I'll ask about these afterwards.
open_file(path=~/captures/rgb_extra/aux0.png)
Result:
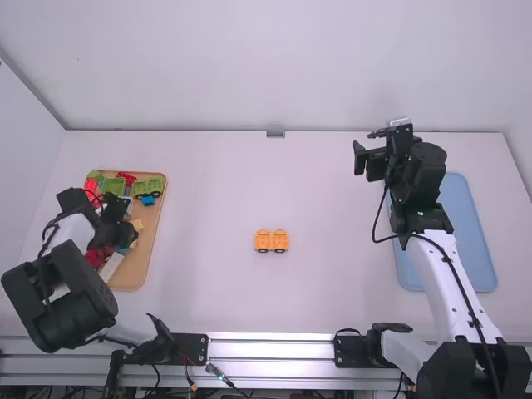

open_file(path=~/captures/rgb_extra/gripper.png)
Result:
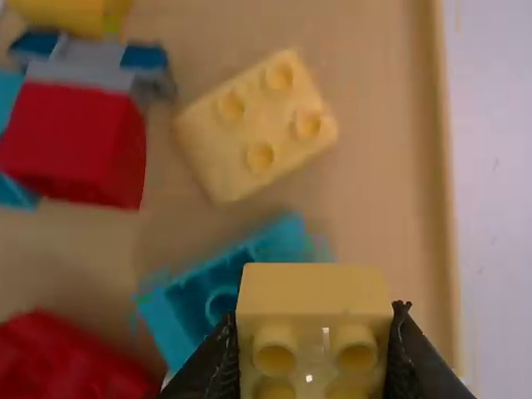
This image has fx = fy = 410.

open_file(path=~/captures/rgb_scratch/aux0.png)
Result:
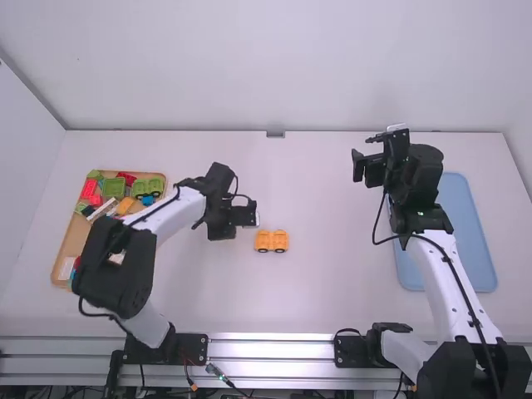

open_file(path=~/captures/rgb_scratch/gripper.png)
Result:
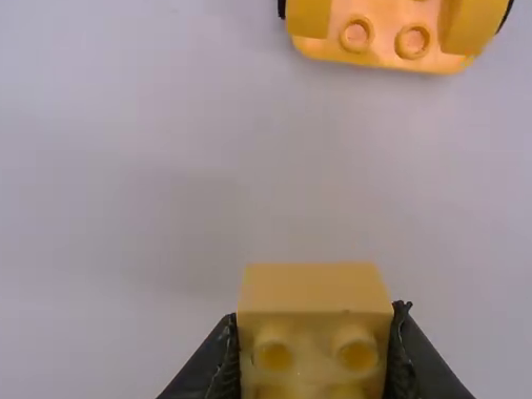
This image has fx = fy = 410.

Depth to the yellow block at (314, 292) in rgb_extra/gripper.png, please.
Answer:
9.1cm
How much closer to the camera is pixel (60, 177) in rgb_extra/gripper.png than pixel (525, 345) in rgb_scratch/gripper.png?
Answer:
3.0cm
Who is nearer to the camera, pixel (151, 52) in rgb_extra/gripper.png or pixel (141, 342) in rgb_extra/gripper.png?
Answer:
pixel (151, 52) in rgb_extra/gripper.png
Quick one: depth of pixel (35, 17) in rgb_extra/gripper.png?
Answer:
13.2cm
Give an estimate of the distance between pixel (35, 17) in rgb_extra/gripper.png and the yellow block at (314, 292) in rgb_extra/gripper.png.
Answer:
12.1cm
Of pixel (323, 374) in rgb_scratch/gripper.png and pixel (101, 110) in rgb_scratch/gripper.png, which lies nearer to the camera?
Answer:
pixel (323, 374) in rgb_scratch/gripper.png
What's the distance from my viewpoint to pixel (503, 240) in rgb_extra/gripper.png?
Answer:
14.8cm
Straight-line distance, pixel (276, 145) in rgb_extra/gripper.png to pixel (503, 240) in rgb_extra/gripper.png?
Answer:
9.4cm
